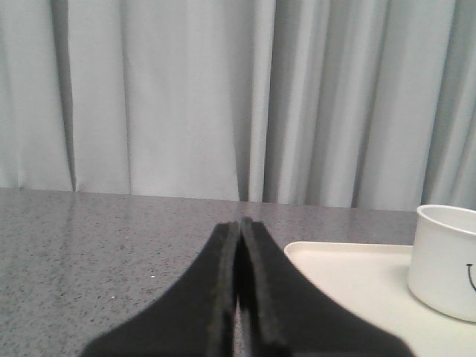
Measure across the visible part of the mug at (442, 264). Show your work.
Physical size ≈ 11.3 cm
Edges: (442, 205), (442, 312)
Apparent size = 312 − 205 = 107 px
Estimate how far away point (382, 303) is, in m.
0.355
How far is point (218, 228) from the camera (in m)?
0.114
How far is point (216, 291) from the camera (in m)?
0.075
